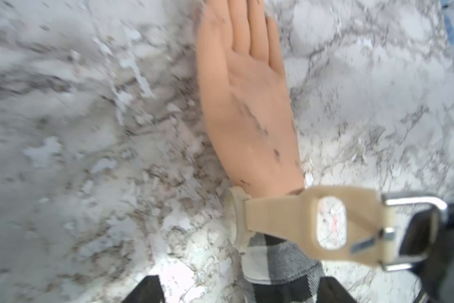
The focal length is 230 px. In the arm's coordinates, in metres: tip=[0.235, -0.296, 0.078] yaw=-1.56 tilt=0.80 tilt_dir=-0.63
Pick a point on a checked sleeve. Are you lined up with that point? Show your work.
Checked sleeve: pixel (280, 287)
Where the gripper would land, going straight down: (181, 250)
Error right in the picture ≈ 0.043 m
Error up in the picture ≈ -0.015 m
Picture right, in the arm's axes = (cos(yaw), sin(yaw)) = (cos(-1.56), sin(-1.56)) = (0.011, -1.000)
Picture up, in the arm's axes = (-sin(yaw), cos(yaw)) = (1.000, 0.011)
Move = error right * picture right + error up * picture up = 0.043 * (0.011, -1.000) + (-0.015) * (1.000, 0.011) = (-0.015, -0.043) m
Target = tip + move = (0.235, -0.296) + (-0.015, -0.043) = (0.220, -0.339) m
Distance to move = sqrt((-0.015)^2 + (-0.043)^2) = 0.046 m
Lined up (within 0.02 m)? 0.046 >= 0.02, so no
